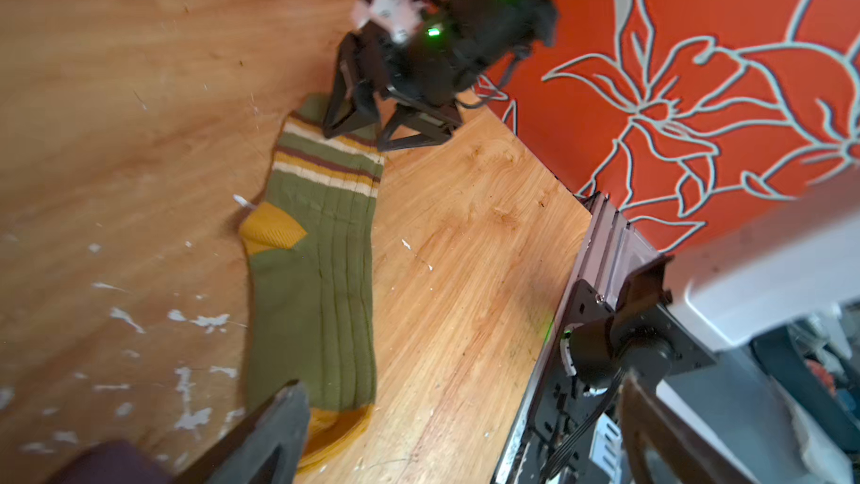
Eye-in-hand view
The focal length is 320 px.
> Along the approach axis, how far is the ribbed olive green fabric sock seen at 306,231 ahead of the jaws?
18.2 cm
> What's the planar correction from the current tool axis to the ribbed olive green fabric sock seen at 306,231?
left: 13.1 cm, then down: 4.9 cm
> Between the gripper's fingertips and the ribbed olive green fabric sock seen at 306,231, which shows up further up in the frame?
the ribbed olive green fabric sock seen at 306,231
